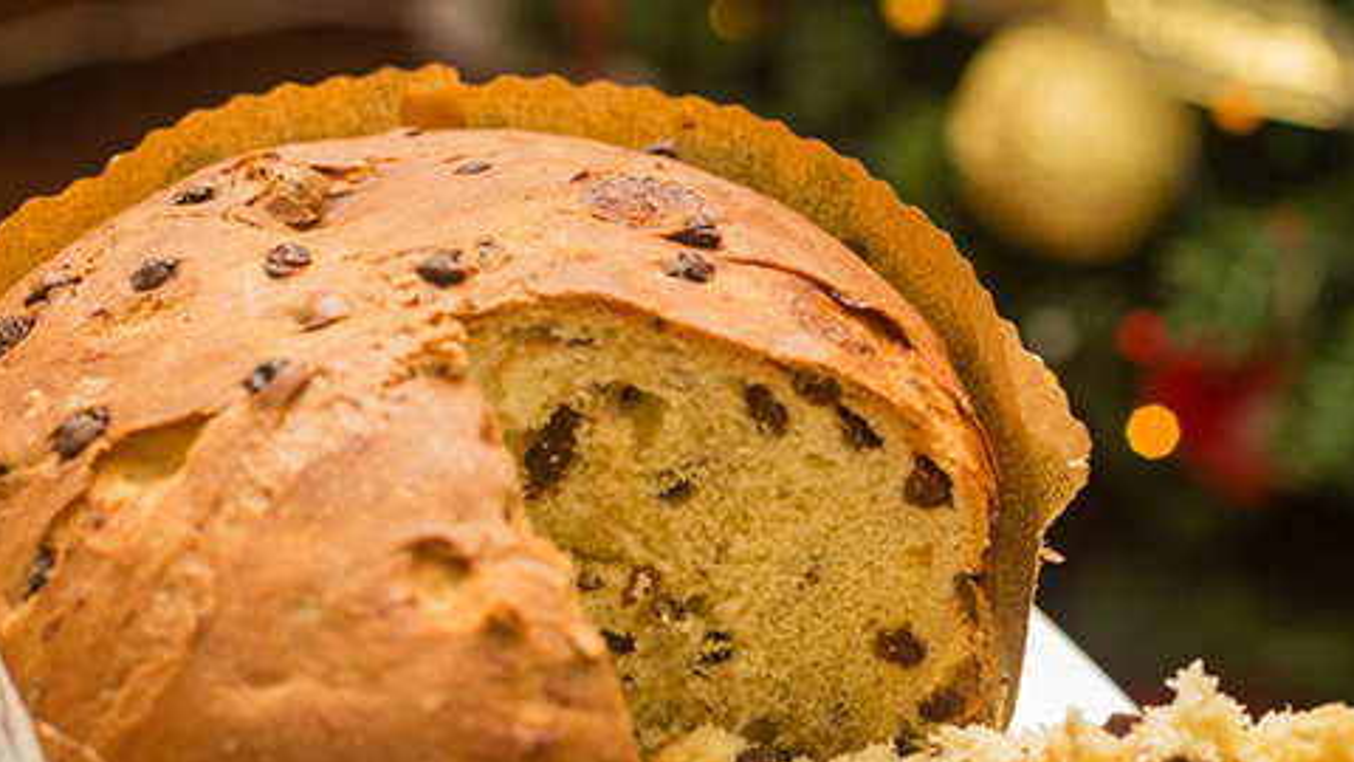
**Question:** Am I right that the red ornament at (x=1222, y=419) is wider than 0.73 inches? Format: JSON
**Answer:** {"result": true}

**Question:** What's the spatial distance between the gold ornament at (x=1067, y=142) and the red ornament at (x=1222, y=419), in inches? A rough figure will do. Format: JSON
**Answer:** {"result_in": 3}

